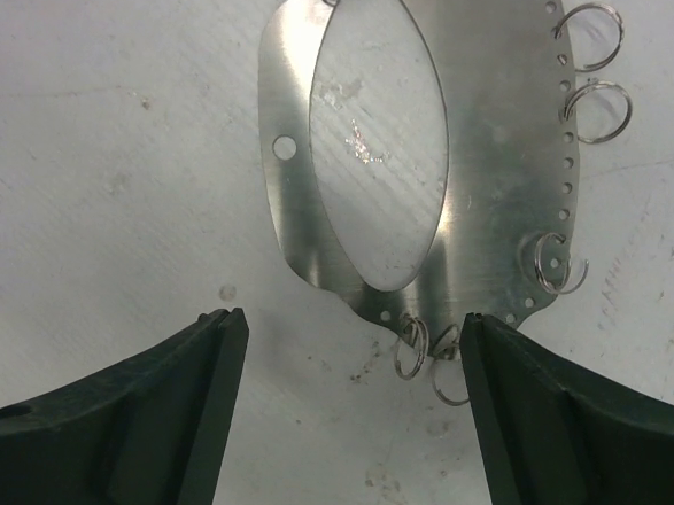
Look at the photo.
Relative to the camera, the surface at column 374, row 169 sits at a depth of 0.19 metres.
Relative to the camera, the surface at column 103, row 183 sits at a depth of 0.19 metres.
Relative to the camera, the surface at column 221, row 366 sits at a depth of 0.13 metres.
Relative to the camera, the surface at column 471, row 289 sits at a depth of 0.19 metres.
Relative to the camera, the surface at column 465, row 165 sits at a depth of 0.19 metres.
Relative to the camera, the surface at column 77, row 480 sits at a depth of 0.06 metres.
